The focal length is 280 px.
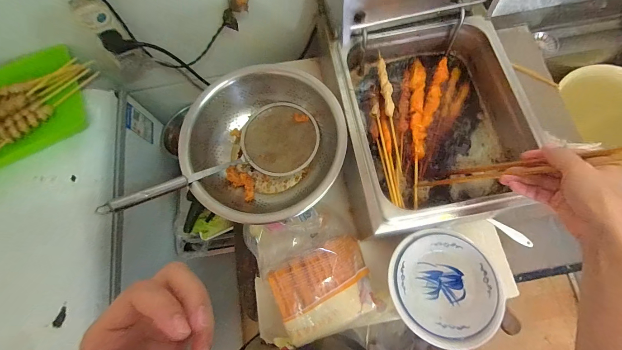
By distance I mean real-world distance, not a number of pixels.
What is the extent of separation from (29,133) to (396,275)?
744mm

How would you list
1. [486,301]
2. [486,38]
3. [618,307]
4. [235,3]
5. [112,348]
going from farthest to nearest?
1. [235,3]
2. [486,38]
3. [486,301]
4. [618,307]
5. [112,348]

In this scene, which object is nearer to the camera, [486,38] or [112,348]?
[112,348]

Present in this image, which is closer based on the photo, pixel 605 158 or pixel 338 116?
pixel 605 158

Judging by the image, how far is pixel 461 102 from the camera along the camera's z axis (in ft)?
1.709

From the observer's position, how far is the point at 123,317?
176 millimetres

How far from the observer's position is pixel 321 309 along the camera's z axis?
0.444 m

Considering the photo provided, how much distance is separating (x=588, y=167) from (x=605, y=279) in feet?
0.349

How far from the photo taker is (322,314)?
441 millimetres

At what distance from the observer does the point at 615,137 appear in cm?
83.0

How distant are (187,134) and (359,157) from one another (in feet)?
0.936

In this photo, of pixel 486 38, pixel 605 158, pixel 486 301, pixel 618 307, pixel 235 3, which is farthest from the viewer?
pixel 235 3

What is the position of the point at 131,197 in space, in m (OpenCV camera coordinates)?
(-0.248, 0.031, 0.392)

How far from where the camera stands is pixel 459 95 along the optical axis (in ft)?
1.723

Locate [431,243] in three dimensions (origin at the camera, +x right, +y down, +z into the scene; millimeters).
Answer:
(194, 111, 456)

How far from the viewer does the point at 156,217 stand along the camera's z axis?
0.748m

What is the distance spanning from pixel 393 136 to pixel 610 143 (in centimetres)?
82.1

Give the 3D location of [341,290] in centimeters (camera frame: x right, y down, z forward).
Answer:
(4.9, 18.5, 45.4)

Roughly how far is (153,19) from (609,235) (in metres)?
0.748

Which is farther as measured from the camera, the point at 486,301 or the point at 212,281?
the point at 212,281

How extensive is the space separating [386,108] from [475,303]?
1.102 feet

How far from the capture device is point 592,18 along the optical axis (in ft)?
2.340

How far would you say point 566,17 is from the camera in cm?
70.6
